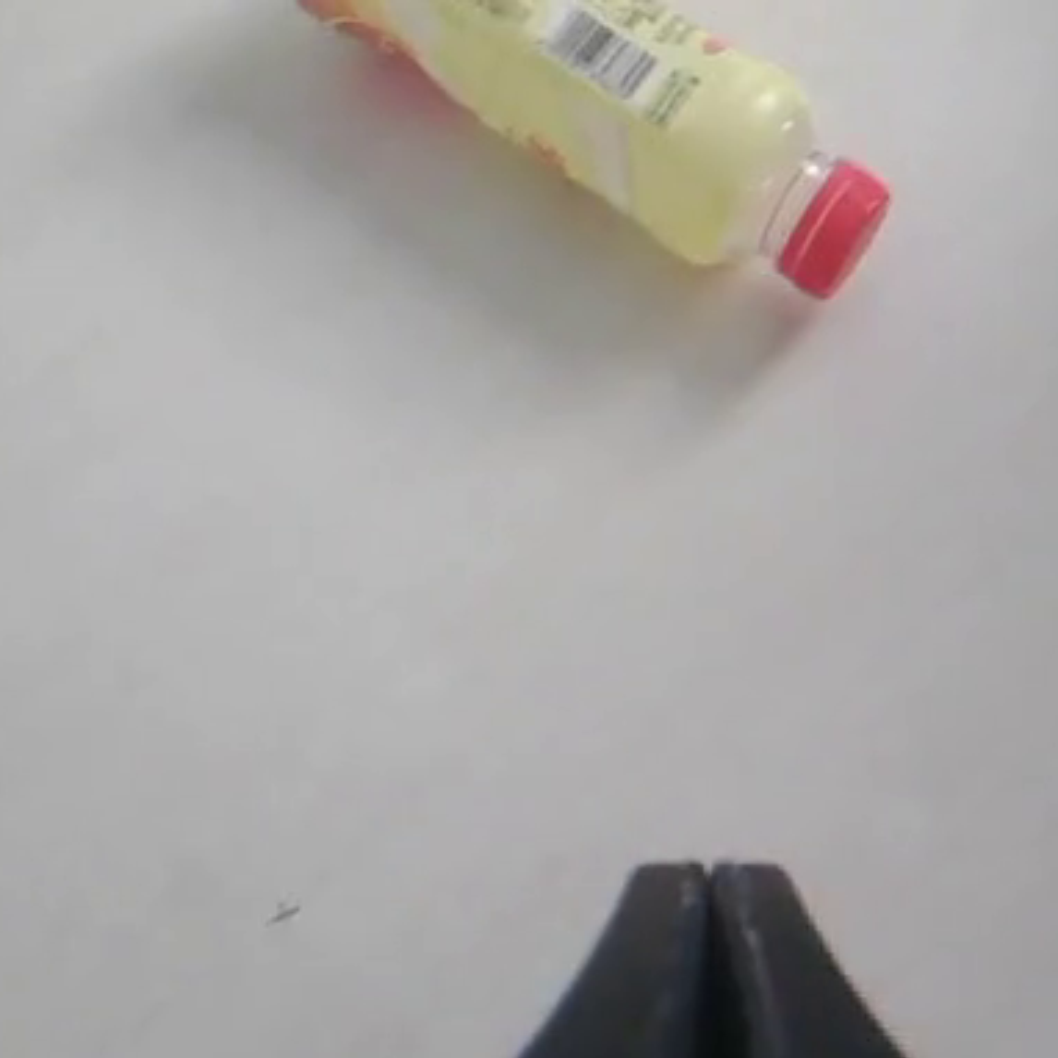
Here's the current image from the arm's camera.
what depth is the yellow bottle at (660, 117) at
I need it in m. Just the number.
0.398

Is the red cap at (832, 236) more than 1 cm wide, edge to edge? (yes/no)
Yes

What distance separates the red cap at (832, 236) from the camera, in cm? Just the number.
40.6

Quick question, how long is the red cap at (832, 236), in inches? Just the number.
1.5

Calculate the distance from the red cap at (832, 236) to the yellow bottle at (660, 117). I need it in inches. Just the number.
2.4

